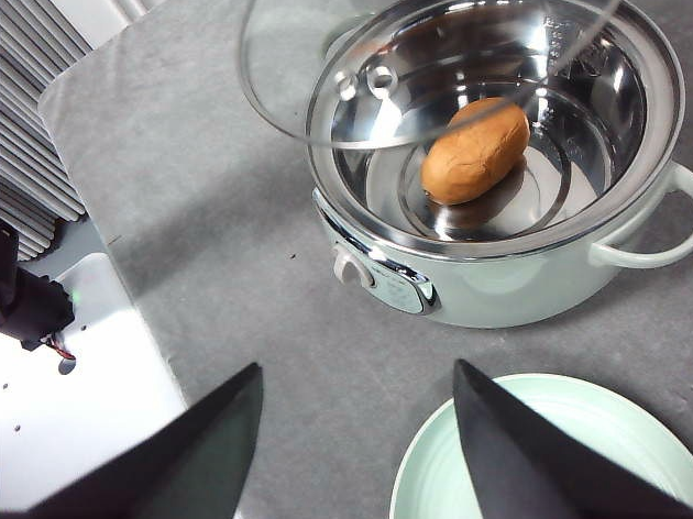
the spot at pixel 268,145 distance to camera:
54.8 cm
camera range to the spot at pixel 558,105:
39.3 cm
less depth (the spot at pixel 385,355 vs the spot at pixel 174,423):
The spot at pixel 174,423
